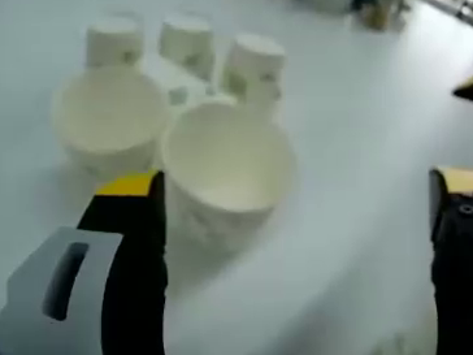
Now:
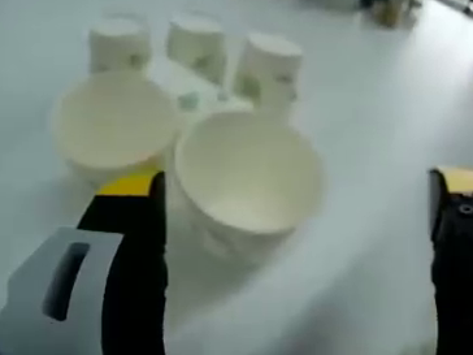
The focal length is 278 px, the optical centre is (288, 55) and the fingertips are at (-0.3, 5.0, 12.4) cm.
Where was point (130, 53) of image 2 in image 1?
[124, 50]
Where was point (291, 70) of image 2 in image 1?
[274, 69]
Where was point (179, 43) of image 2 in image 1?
[171, 41]
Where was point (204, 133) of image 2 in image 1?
[189, 123]
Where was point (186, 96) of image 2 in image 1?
[176, 91]
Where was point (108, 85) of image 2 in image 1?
[103, 79]
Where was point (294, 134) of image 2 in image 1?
[272, 127]
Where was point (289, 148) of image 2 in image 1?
[265, 138]
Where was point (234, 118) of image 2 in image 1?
[218, 111]
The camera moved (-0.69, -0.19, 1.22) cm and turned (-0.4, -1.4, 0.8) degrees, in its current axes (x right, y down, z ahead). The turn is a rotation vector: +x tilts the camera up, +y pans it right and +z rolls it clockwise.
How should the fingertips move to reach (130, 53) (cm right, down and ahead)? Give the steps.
In image 1: (124, 50)
Lens distortion: too large to triangulate
Estimated depth ≈ 19.0 cm
Right of the camera ≈ -12.2 cm
Down from the camera ≈ -0.1 cm
Offset = (right, down, depth) - fingertips = (-12.2, -0.1, 19.0) - (-0.3, 5.0, 12.4) = (-11.9, -5.1, 6.6) cm
Between the fingers? no
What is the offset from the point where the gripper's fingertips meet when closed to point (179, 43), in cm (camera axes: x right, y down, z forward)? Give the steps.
In image 1: (171, 41)
Lens distortion: small
Corrected for the turn = (171, 41) rotated by (0.4, 1.4, -0.8) degrees = (179, 41)
Parallax in y = 41 - 43 = -2 px, too small to triangulate
Estimated depth ≈ 22.1 cm
Right of the camera ≈ -9.1 cm
Down from the camera ≈ -1.0 cm
Offset = (right, down, depth) - fingertips = (-9.1, -1.0, 22.1) - (-0.3, 5.0, 12.4) = (-8.8, -6.0, 9.7) cm
Between the fingers? no
